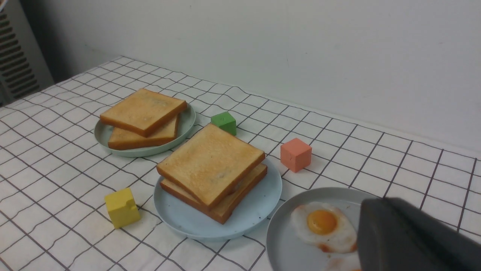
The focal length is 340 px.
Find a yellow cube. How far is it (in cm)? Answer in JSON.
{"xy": [122, 210], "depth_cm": 45.8}
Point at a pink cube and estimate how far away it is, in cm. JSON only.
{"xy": [296, 151], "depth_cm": 53.2}
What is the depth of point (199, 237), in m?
0.430
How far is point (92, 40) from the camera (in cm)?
102.3
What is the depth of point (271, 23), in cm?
64.9
